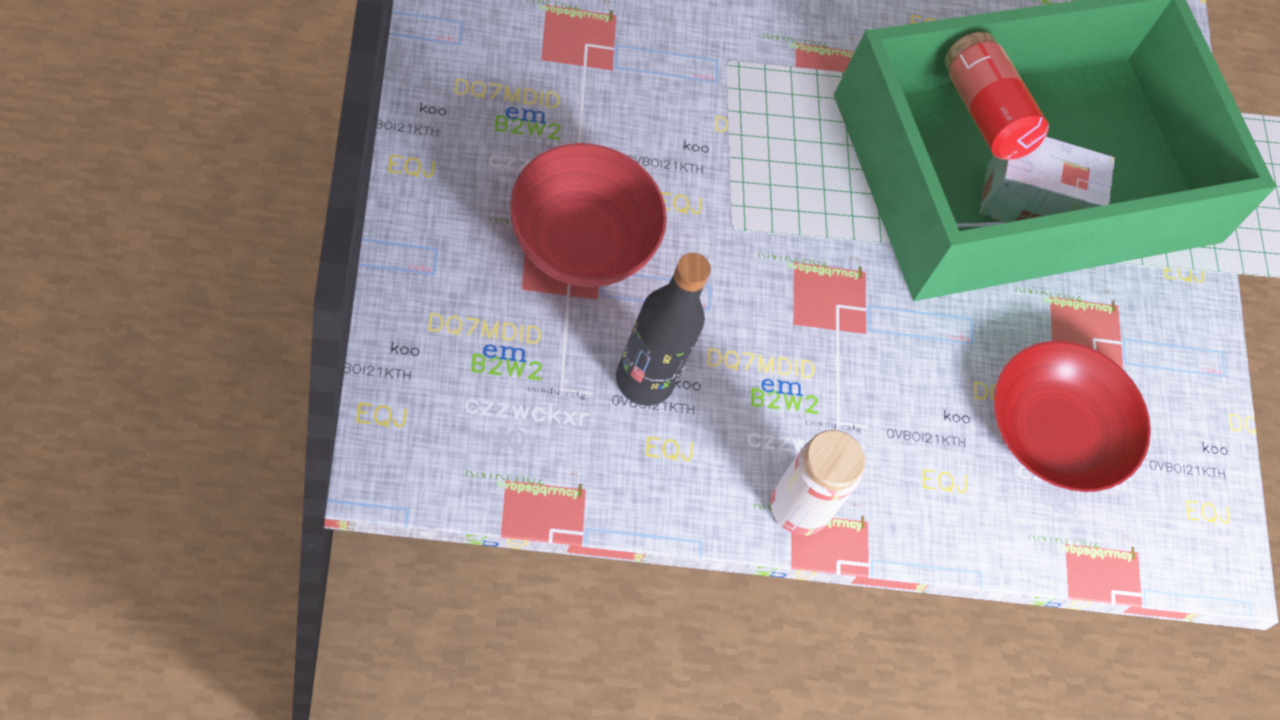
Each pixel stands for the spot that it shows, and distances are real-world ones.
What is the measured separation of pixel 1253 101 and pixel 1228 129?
1333mm

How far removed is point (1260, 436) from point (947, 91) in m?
1.15

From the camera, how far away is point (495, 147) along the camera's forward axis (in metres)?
1.88

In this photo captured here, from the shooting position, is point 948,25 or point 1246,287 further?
point 1246,287

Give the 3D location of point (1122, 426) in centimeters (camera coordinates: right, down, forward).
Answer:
(49.3, 6.8, 185.5)

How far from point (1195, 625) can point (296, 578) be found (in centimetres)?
132.2

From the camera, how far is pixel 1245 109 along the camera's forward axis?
316.0 cm

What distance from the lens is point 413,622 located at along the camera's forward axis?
2.49m

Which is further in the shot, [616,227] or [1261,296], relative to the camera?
[1261,296]

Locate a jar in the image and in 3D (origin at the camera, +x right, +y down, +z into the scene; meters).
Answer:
[818, 482], at (0.162, 0.111, 1.647)

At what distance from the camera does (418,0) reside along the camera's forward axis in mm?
1944

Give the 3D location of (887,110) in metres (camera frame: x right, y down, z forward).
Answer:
(0.255, -0.257, 1.869)

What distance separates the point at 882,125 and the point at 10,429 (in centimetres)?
132.3

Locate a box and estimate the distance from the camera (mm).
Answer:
(1046,182), 1885 mm

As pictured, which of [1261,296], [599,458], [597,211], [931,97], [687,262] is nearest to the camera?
[687,262]

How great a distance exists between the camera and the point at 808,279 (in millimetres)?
1883

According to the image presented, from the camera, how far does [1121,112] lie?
205.0 cm

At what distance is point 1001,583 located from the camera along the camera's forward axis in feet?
5.81

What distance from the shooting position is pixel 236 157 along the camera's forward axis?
275.2cm
